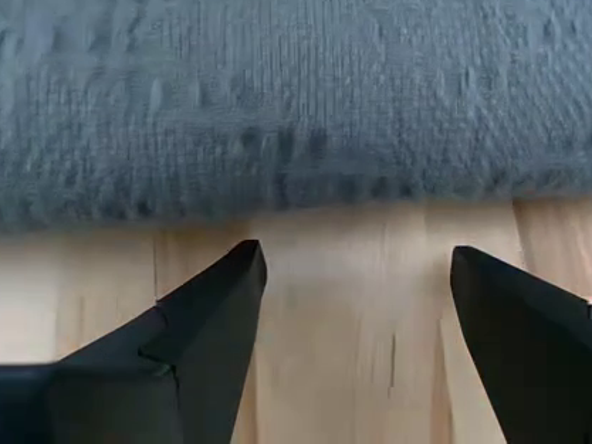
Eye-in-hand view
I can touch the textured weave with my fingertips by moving 1.9 in to the left, 1.8 in up and 0.1 in back.
